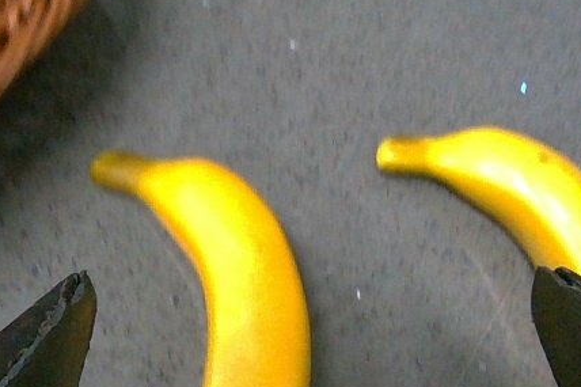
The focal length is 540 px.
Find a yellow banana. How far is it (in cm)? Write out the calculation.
Pixel: (568, 224)
Edges: (524, 248), (575, 166)
Span in pixels = √((575 − 524)² + (248 − 166)²) = 97 px
Real span ≈ 4.0 cm
Distance from the camera = focal length × real span / span in pixels = 540 × 4.0 / 97 = 22.3 cm
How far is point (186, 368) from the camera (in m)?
0.202
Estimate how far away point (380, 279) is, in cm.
22.8
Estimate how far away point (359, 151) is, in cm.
25.7
